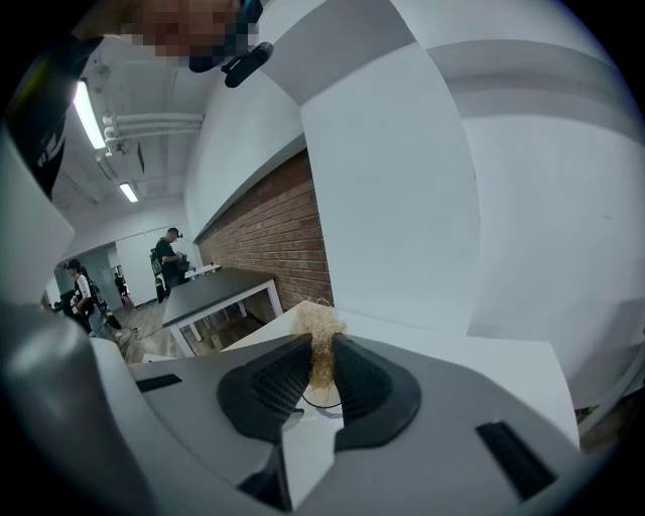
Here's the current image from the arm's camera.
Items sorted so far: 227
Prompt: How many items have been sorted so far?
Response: So far, 227 items have been sorted.

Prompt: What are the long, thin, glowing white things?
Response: They are ceiling lights.

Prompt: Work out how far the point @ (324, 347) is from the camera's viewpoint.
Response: 10.5 cm

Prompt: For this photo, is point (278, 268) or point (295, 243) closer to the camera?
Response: point (295, 243)

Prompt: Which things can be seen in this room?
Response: People, tables, walls, ceiling lights, pipes and black gripper jaws

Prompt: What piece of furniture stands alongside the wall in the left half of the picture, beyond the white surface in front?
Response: A table

